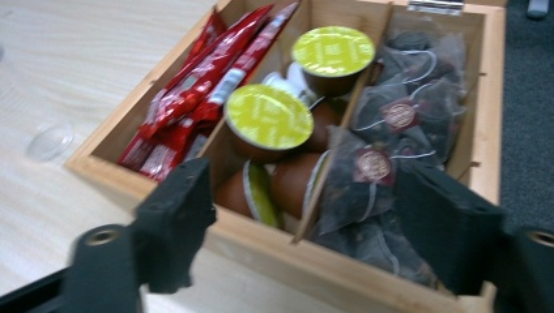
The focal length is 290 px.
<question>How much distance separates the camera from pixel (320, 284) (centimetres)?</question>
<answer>13.8 cm</answer>
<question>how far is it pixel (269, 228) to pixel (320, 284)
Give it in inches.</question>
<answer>1.5 in</answer>
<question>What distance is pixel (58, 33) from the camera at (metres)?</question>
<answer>0.411 m</answer>
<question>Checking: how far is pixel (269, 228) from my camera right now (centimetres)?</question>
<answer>13.5 cm</answer>
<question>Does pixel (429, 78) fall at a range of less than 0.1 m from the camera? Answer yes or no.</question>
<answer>no</answer>
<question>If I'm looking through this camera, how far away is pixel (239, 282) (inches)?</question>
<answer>7.6 in</answer>
